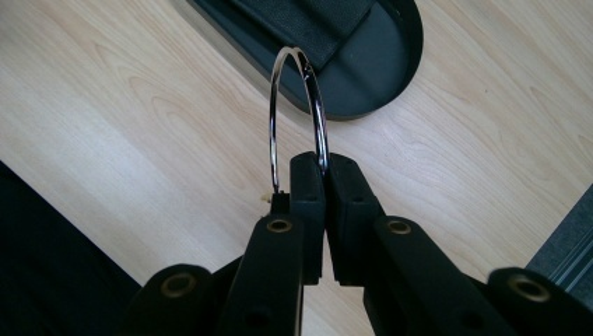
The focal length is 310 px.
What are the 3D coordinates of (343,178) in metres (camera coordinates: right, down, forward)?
(0.014, 0.003, 0.092)

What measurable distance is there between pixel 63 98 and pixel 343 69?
0.277m

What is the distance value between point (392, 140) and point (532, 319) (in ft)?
0.914

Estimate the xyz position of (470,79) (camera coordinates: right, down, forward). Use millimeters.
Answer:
(189, -96, 327)

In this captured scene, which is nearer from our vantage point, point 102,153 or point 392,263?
point 392,263

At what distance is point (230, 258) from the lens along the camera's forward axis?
11.77 inches

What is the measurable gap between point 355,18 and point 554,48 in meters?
0.228

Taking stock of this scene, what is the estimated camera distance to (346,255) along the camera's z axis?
8.3 centimetres

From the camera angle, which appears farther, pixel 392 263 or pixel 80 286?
pixel 80 286

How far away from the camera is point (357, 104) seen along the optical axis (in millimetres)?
313

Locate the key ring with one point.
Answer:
(298, 105)

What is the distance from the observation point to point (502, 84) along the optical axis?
12.99 inches

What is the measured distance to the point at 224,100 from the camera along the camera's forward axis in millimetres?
305

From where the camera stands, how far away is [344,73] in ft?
1.029

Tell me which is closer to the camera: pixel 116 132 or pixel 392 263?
pixel 392 263

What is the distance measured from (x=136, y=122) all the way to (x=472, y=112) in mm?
348

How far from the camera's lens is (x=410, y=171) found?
0.317 meters

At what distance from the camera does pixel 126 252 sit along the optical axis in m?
0.291
